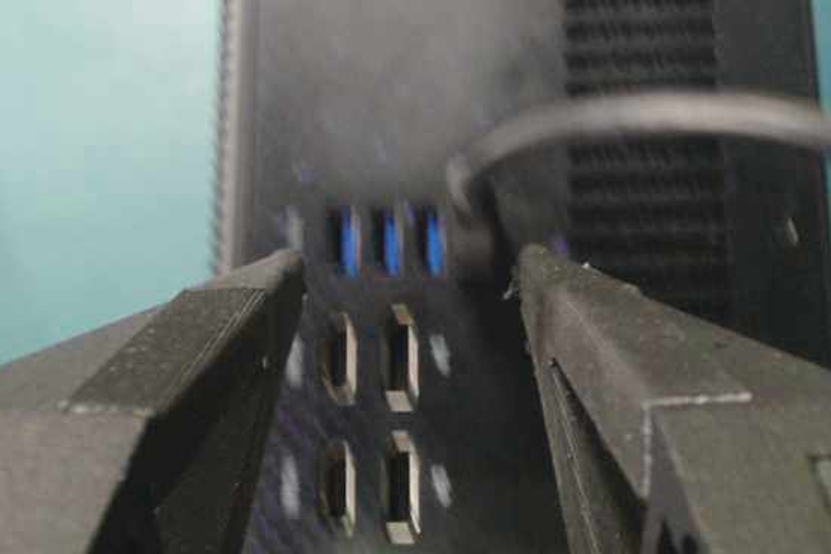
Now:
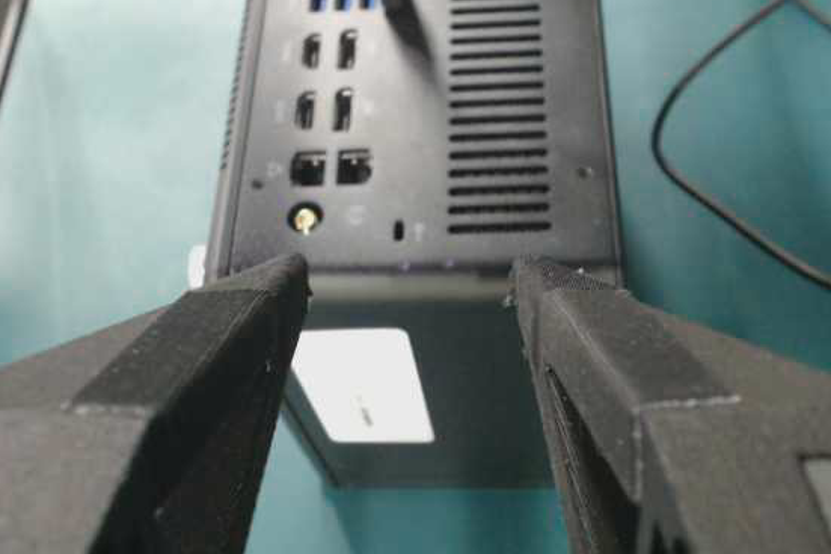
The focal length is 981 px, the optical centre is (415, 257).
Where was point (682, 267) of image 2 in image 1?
hidden
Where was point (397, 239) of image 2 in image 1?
out of view
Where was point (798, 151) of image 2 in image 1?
out of view
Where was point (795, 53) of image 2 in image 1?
out of view
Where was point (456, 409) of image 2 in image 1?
out of view
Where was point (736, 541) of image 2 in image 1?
on the gripper
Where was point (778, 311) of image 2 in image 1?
out of view
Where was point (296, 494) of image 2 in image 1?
out of view
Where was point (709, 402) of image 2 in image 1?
on the gripper
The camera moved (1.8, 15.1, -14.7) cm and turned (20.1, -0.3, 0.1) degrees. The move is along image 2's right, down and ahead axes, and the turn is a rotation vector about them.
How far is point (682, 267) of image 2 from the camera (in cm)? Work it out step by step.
In image 1: hidden, so can't triangulate
Depth by eye ≈ 45.3 cm
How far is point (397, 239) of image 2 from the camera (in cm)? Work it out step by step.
In image 1: out of view, so can't triangulate
Depth by eye ≈ 28.6 cm
